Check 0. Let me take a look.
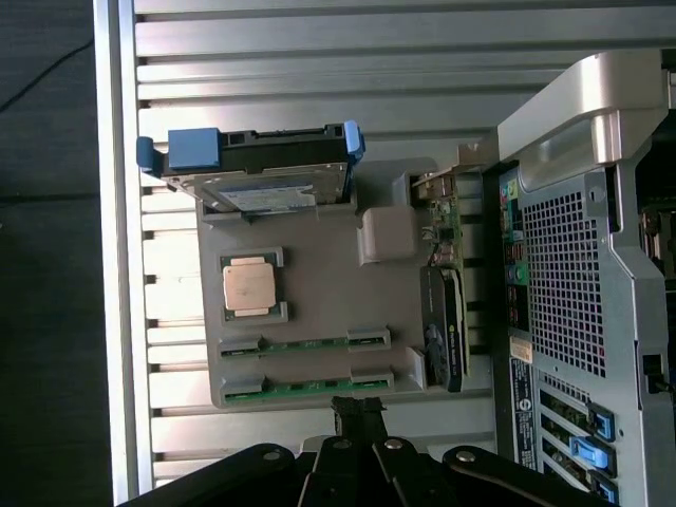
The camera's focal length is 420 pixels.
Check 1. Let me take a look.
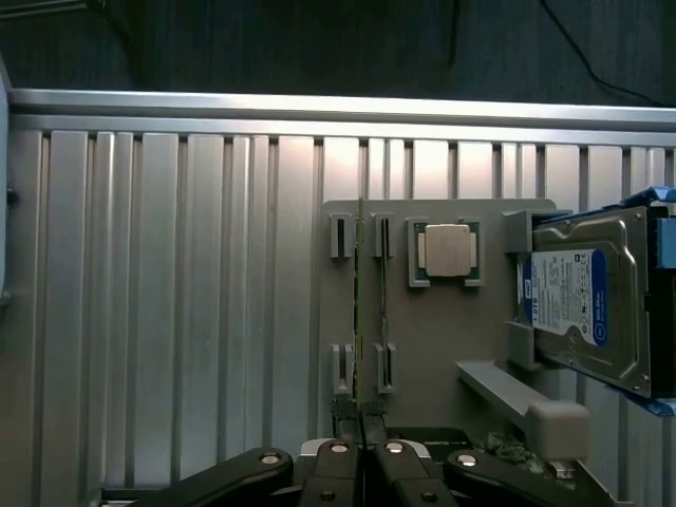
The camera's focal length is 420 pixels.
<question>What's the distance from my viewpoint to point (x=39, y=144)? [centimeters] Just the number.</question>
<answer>36.0</answer>
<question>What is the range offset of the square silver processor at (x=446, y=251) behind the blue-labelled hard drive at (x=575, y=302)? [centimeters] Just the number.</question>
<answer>7.4</answer>
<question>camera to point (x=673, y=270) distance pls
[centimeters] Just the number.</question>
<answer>21.4</answer>
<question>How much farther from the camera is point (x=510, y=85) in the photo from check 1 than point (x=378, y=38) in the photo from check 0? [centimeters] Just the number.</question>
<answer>86.1</answer>
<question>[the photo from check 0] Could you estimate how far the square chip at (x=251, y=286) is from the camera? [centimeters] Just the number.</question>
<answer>35.3</answer>
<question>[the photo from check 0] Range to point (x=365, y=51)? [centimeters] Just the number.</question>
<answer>38.4</answer>
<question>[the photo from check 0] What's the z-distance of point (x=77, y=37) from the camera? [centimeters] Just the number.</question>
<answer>124.4</answer>
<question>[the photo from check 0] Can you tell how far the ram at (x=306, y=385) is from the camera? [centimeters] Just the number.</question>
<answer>35.9</answer>
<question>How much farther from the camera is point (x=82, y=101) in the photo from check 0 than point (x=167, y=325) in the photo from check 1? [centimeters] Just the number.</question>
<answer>87.4</answer>
